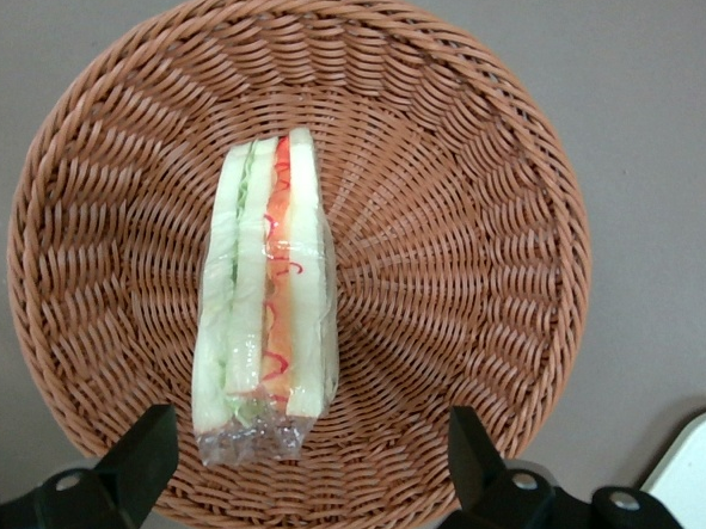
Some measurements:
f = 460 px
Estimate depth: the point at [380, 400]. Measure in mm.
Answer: 290 mm.
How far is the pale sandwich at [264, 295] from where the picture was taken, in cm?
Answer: 18.4 cm.
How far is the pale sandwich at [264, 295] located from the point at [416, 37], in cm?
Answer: 13.6 cm.
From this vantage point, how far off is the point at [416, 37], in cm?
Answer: 21.3 cm.
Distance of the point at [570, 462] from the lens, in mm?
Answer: 316 mm.
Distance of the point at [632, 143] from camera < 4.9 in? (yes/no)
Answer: No.
